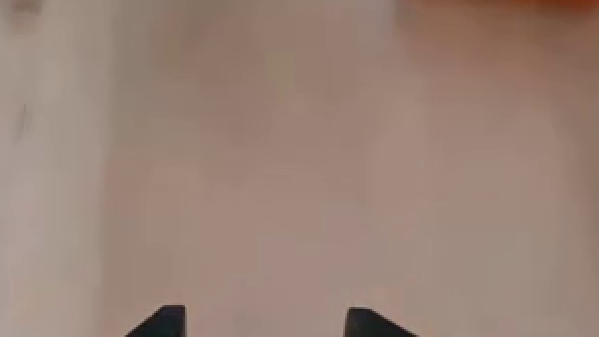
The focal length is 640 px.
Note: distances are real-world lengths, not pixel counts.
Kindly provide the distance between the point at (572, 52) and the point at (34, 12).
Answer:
approximately 0.275 meters
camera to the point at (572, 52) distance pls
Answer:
approximately 0.274 meters
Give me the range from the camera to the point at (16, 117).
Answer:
approximately 0.317 meters
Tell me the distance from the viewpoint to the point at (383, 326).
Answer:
approximately 0.097 meters
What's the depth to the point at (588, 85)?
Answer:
approximately 0.264 meters
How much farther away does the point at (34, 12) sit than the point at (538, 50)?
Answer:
approximately 0.082 meters
